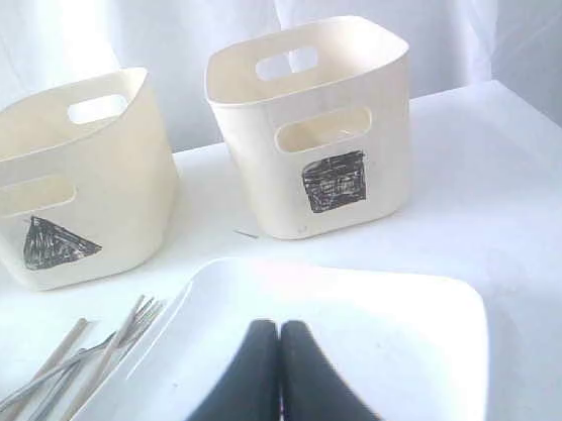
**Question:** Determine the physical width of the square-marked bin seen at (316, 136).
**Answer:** Probably around 13.5cm.

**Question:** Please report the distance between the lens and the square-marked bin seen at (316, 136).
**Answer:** It's about 55.1cm away.

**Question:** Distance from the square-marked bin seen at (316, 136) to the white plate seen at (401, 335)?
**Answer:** Close to 29.9cm.

